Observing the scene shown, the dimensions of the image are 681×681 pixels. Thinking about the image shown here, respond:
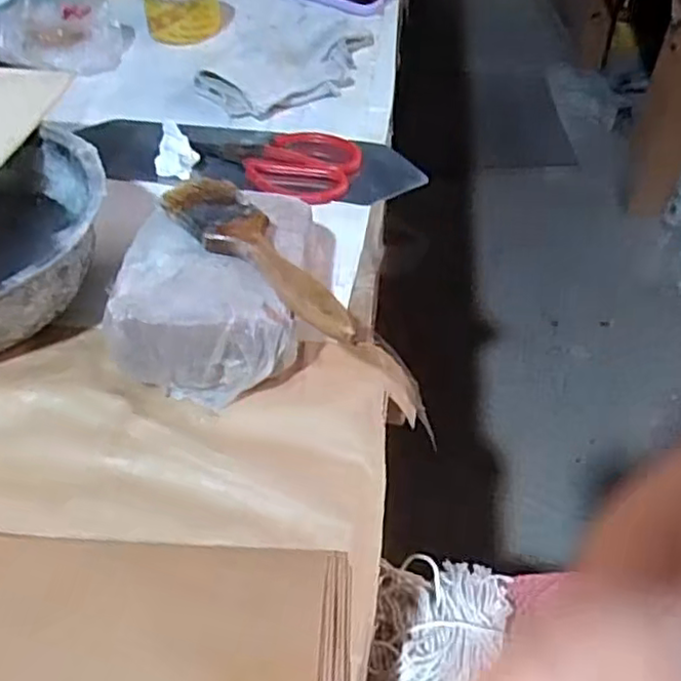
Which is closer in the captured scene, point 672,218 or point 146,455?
point 146,455

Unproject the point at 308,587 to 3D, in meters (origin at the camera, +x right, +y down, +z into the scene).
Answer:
(-0.016, 0.122, 0.332)

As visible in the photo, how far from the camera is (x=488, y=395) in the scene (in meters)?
1.26

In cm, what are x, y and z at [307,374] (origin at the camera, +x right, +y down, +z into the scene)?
(-2.1, 2.2, 43.1)

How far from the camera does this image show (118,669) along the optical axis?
0.29 m

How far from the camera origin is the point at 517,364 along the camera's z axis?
1.34 metres

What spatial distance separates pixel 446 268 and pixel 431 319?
0.481 ft

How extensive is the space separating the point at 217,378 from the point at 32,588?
15.8 centimetres

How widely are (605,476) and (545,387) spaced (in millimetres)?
220

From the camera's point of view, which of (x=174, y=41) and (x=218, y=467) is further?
(x=174, y=41)

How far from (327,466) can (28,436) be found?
7.13 inches

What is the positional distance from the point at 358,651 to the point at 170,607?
0.09m

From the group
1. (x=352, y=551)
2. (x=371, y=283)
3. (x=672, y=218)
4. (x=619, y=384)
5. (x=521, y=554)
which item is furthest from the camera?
(x=672, y=218)

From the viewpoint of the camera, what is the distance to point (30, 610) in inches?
11.60

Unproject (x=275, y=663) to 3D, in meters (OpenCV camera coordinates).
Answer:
(-0.029, 0.144, 0.298)

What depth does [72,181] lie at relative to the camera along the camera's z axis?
1.615 ft

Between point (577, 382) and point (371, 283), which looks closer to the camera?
point (371, 283)

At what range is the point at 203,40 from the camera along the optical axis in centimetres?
79.9

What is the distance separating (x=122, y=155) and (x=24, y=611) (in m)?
0.43

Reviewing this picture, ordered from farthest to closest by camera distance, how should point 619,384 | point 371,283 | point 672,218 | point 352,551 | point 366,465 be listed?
point 672,218 > point 619,384 > point 371,283 > point 366,465 > point 352,551

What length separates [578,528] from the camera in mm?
1057

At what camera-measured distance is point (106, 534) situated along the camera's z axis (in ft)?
1.19

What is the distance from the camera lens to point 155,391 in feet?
1.38
